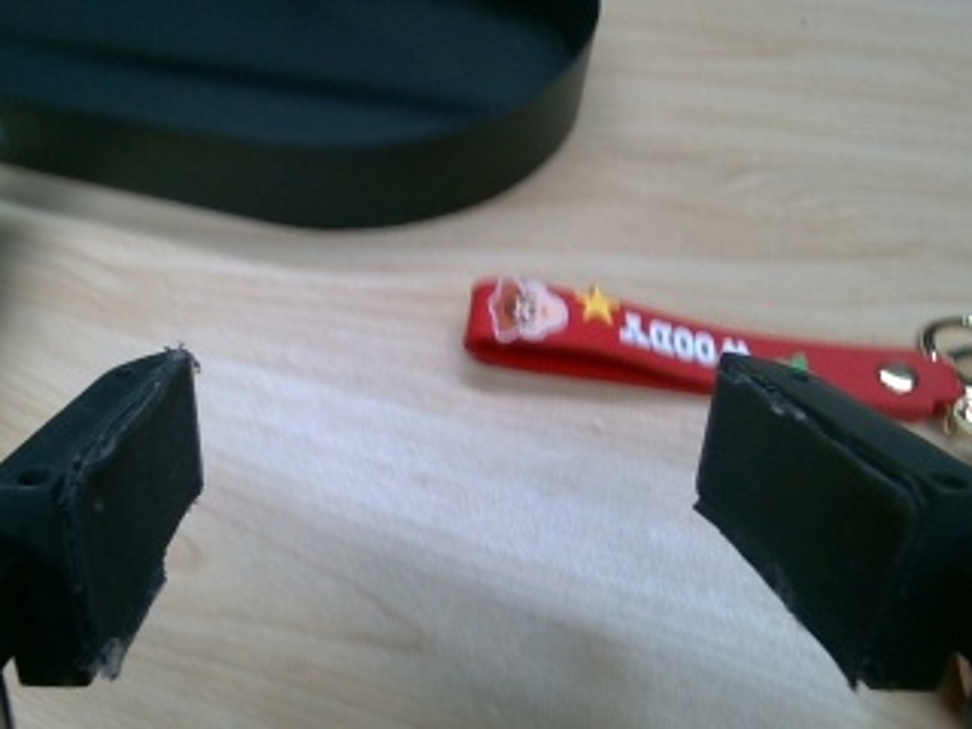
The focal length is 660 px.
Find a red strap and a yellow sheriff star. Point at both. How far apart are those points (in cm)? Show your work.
Red strap: at (542, 326), depth ≈ 14.8 cm
Yellow sheriff star: at (596, 305), depth ≈ 15.2 cm
Offset across the image ≈ 1.4 cm
Depth offset = 15.2 - 14.8 = 0.4 cm
Total distance = sqrt(offset across the image^2 + depth offset^2) = sqrt(1.4^2 + 0.4^2) = 1.5 cm
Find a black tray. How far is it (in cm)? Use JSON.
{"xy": [302, 113], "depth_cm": 22.1}
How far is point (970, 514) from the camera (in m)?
0.061
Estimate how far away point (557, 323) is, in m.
0.148
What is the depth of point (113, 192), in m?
0.204
